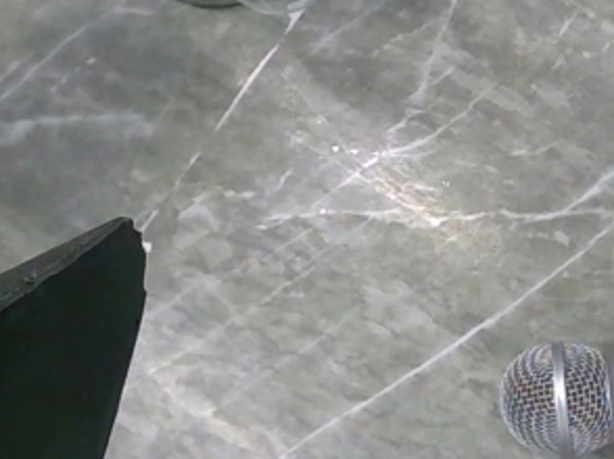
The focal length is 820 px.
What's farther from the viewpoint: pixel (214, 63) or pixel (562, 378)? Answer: pixel (214, 63)
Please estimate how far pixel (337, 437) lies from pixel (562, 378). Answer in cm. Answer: I'd say 12.8 cm.
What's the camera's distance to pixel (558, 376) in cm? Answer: The camera is 35.1 cm from pixel (558, 376).
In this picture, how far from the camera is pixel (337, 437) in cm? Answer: It's about 42.8 cm away.
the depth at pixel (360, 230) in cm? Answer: Roughly 44.4 cm from the viewpoint.
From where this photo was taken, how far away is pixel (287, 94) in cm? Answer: It's about 47.3 cm away.
